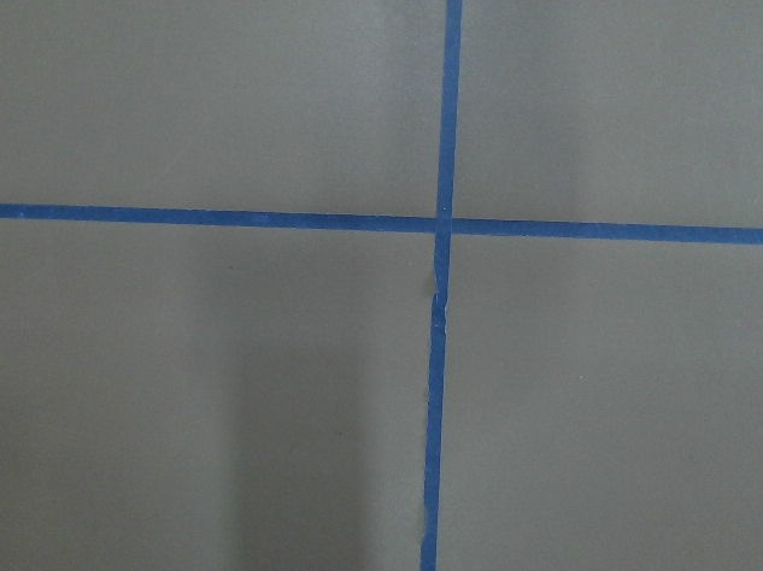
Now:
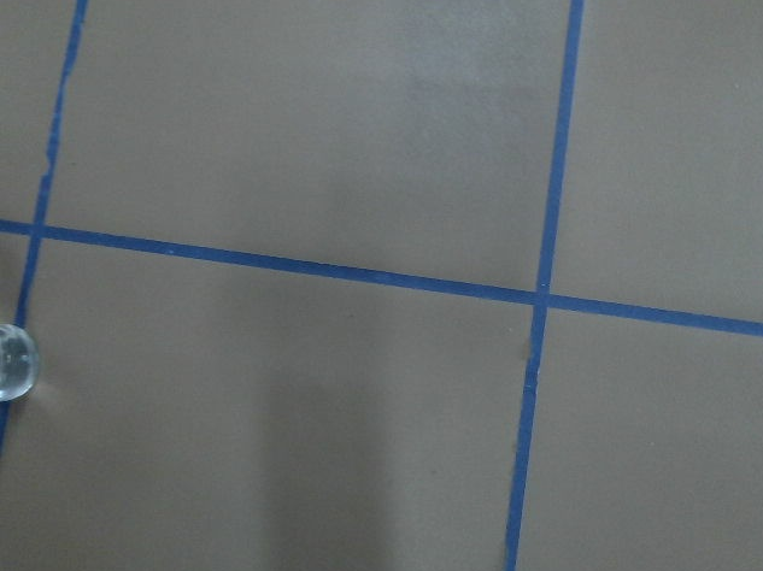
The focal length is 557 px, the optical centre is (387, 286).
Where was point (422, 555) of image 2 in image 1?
[334, 523]
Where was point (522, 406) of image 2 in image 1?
[431, 348]
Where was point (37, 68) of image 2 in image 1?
out of view
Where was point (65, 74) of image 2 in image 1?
out of view
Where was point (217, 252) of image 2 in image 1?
[74, 209]
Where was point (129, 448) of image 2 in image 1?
[4, 437]
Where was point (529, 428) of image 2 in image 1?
[441, 372]
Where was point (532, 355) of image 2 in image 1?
[437, 291]
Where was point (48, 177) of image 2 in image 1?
out of view
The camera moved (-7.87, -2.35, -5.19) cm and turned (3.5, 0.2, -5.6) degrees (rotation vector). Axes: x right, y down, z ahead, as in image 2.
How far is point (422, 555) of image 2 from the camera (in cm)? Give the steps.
Match in image 1: (334, 523)
Lens distortion: small
Without the rotation = (334, 523) rotated by (-3.5, -0.2, 5.6) degrees = (305, 558)
Parallax in x = 305 - 422 = -117 px
Pixels from centre = 305 - 387 = -82 px
Depth = (focal length × move right - pixels from centre × move ahead) / parallax = (557 × (-7.87) - (-82) × (-5.19)) / (-117) = (-4383.59 - 425.58) / (-117) = -4809.17 / (-117) = 41.1 cm
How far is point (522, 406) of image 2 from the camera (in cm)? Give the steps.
Match in image 1: (431, 348)
Lens distortion: small
Without the rotation = (431, 348) rotated by (-3.5, -0.2, 5.6) degrees = (421, 387)
Parallax in x = 421 - 522 = -101 px
Pixels from centre = 421 - 387 = 34 px
Depth = (focal length × move right - pixels from centre × move ahead) / parallax = (557 × (-7.87) - 34 × (-5.19)) / (-101) = (-4383.59 - (-176.46)) / (-101) = -4207.13 / (-101) = 41.7 cm
